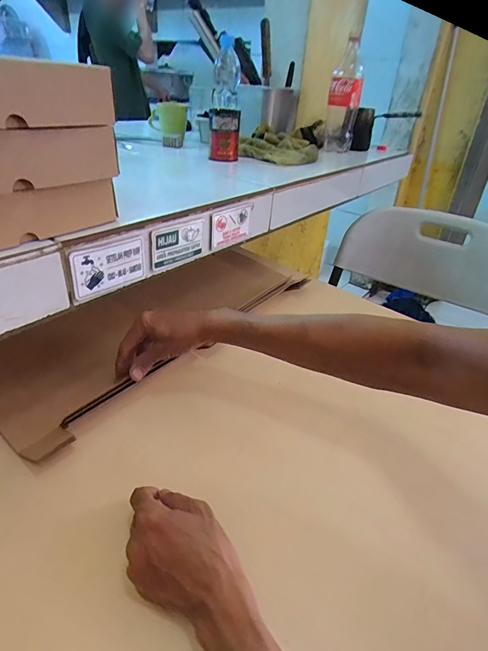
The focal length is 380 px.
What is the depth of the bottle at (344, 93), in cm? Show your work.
Edges: (355, 35), (334, 151)
Real size ≈ 32.0 cm
Size in pixels = √((355 - 334)² + (151 - 35)²) = 118 px
Distance from the camera = focal length × real size / size in pixels = 380 × 32.0 / 118 = 103.1 cm
